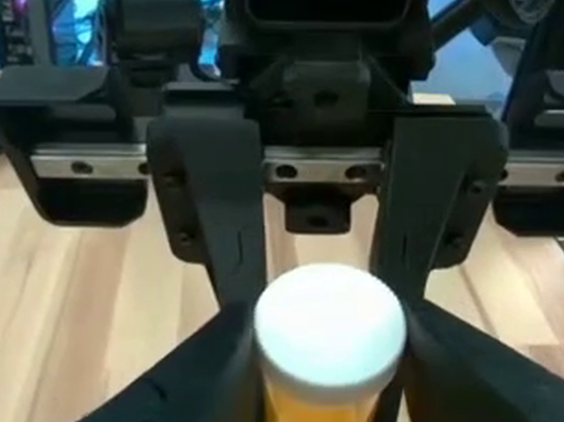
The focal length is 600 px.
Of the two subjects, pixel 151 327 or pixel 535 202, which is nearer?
pixel 535 202

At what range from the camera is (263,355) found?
0.320 feet

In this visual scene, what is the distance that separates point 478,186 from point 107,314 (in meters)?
0.31

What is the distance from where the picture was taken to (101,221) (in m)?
0.20

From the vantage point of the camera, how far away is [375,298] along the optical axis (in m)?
0.10

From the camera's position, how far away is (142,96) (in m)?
0.17

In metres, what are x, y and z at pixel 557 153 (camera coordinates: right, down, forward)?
(0.078, -0.016, 0.171)

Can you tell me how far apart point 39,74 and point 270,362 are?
0.11 m

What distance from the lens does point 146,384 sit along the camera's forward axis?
7.2 cm

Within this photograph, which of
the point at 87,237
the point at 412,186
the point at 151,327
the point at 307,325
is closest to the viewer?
the point at 307,325

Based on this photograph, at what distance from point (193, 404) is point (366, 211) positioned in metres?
0.47

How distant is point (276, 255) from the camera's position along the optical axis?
0.47 meters

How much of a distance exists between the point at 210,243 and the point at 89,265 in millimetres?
316

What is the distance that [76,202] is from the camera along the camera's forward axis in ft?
0.63

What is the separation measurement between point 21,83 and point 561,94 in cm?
14.2

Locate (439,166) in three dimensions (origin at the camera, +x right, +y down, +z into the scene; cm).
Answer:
(3.9, -1.1, 14.7)

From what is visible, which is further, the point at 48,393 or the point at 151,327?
the point at 151,327

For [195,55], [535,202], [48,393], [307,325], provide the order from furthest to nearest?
[195,55] > [48,393] > [535,202] > [307,325]

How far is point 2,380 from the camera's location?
13.53 inches

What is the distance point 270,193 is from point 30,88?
77 millimetres

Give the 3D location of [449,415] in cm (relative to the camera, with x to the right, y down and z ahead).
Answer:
(2.3, 2.8, 8.2)

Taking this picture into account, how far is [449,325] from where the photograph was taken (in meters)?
0.09

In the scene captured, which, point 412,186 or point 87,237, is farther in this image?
point 87,237
